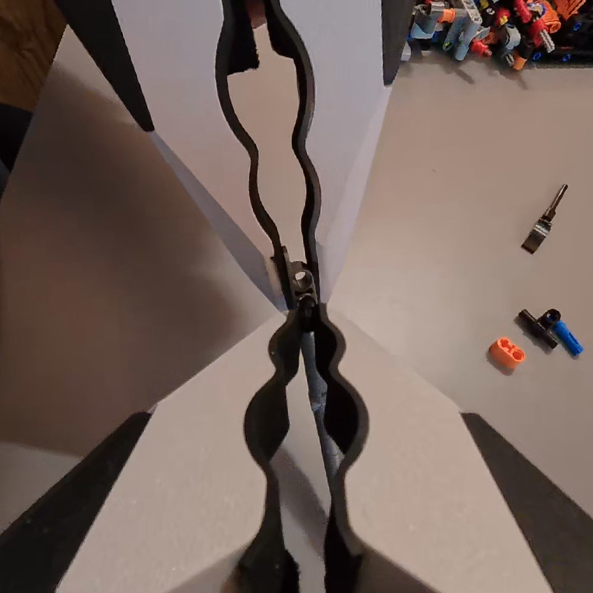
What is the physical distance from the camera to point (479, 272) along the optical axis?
26.9 centimetres

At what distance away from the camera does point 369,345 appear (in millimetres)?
113

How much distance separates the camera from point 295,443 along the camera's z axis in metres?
0.206

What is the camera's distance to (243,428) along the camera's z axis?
88 millimetres

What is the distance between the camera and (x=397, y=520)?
0.229 feet

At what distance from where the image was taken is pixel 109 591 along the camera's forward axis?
0.197 ft

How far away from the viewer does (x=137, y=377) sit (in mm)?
210

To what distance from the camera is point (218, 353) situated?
0.728 ft

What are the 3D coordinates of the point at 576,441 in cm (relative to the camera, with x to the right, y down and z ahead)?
(13.1, 6.9, 22.7)

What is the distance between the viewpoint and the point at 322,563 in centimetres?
18.3

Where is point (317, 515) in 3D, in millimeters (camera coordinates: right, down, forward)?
(9, 88, 192)

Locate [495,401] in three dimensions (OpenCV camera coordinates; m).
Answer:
(0.093, 0.051, 0.231)
